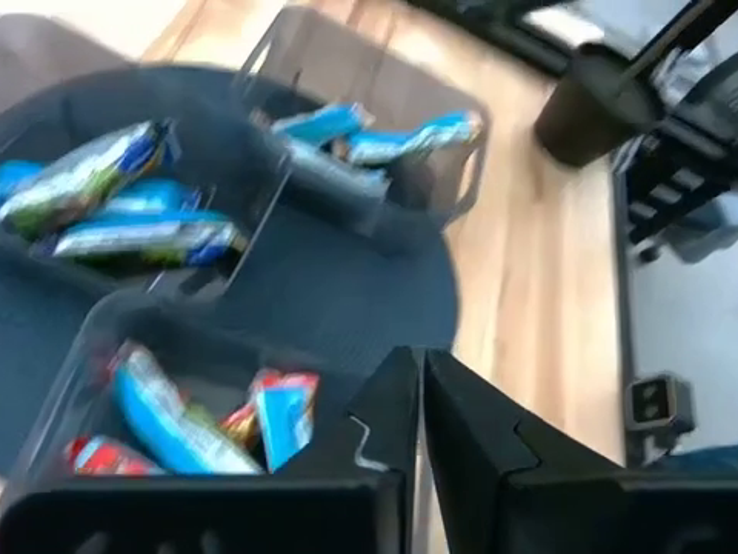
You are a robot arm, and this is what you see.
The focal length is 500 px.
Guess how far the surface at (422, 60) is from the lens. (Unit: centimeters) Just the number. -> 57.0
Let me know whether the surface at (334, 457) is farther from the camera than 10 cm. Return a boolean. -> False
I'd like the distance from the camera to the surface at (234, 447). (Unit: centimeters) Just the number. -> 27.4
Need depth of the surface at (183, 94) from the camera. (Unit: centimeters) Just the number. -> 34.7
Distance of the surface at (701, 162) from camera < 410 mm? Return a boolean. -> False
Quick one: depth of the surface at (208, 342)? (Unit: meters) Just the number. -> 0.303
